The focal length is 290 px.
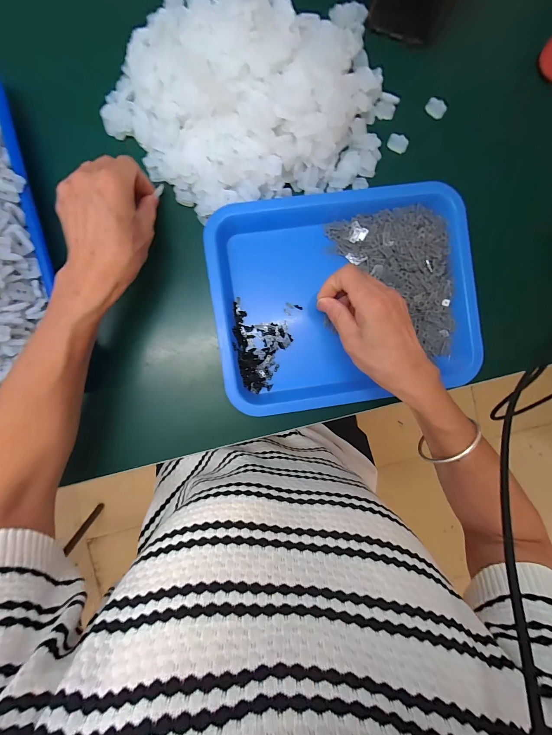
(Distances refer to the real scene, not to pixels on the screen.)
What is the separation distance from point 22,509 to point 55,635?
0.113 metres

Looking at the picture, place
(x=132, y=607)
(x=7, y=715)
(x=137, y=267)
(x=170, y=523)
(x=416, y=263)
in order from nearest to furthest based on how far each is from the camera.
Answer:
(x=7, y=715) → (x=132, y=607) → (x=170, y=523) → (x=137, y=267) → (x=416, y=263)

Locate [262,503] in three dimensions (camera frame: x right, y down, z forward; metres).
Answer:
(-0.011, 0.114, 0.244)

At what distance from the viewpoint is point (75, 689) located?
0.151m

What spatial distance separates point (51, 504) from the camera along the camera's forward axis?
270 mm

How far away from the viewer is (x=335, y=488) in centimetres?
27.3

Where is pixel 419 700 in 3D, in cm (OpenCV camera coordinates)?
(7.5, 17.4, 15.3)

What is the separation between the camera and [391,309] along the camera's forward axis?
0.817 feet

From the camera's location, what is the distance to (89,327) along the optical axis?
9.90 inches

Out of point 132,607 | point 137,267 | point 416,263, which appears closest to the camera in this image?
point 132,607

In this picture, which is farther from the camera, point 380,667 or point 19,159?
point 19,159

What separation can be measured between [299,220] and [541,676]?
1.357 feet

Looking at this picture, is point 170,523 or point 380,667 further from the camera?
point 170,523

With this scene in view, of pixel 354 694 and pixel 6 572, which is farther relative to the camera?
pixel 6 572

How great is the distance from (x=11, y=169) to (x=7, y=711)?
1.329 feet

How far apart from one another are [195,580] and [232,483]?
0.083 metres

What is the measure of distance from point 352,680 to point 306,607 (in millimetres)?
38

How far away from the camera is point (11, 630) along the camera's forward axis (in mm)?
173

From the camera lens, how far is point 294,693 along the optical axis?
0.147 meters

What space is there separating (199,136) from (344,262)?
7.58 inches

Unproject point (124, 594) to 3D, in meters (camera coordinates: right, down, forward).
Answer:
(-0.100, 0.150, 0.193)

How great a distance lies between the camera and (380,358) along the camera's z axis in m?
0.257

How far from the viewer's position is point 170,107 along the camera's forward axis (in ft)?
0.929
